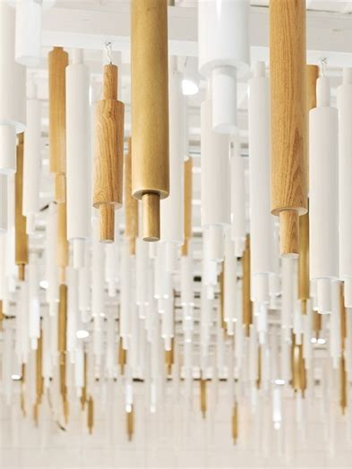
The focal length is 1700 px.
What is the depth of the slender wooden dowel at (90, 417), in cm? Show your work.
Edge pixels: (90, 395), (90, 433)
Real size ~ 37.2 cm
Apparent size = 433 - 395 = 38 px
Distance from the camera = focal length * real size / apparent size = 1700 * 37.2 / 38 = 1664.2 cm
